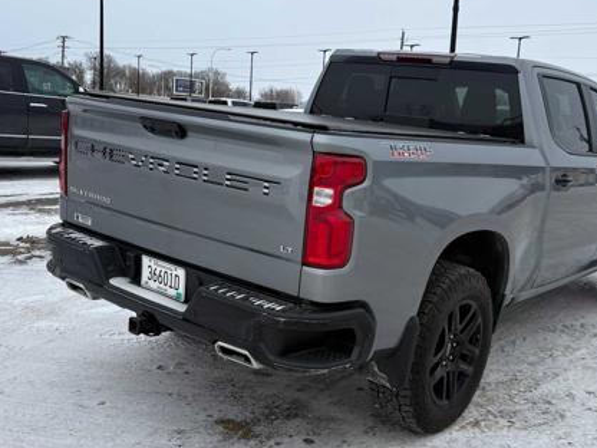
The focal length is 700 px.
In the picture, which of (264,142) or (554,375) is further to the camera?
(554,375)

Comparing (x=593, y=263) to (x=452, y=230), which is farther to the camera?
(x=593, y=263)

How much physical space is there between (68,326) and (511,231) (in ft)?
9.88

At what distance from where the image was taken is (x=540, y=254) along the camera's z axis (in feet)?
13.6

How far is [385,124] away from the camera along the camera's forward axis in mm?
4430

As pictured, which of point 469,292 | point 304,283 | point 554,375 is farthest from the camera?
point 554,375

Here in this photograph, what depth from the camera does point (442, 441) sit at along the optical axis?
3453mm

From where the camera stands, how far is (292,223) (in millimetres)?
2791

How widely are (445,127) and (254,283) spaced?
1.93m

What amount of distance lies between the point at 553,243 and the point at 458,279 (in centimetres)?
124

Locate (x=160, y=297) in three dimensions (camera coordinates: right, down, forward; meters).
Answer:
(-0.64, 0.34, 3.30)

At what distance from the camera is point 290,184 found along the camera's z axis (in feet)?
9.12

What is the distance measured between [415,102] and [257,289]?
2.04 metres

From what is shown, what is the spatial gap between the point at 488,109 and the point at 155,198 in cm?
206

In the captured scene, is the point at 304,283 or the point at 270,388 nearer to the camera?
the point at 304,283

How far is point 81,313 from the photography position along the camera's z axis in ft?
16.9

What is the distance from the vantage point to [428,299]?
10.7 feet

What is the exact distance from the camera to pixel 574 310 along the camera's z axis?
586 centimetres

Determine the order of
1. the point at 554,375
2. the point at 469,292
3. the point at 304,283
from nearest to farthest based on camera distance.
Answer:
the point at 304,283 → the point at 469,292 → the point at 554,375

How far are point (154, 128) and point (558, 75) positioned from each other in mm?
2720

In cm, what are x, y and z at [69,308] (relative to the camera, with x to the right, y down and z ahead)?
(-167, 62, 528)

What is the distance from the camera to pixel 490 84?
13.7ft

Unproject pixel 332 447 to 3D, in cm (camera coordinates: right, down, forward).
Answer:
(16, 107, 336)
